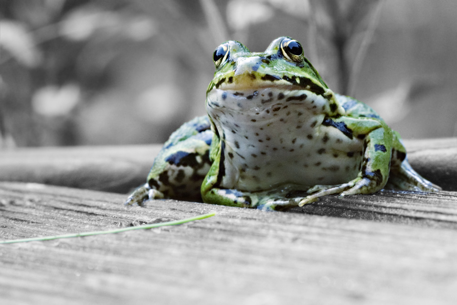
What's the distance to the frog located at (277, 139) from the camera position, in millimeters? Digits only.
139
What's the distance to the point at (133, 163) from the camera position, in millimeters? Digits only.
188
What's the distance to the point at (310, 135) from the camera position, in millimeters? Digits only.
141
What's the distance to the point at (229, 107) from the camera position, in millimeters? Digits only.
131
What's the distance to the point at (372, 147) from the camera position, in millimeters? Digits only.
139
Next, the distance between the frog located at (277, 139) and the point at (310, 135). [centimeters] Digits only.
0.7
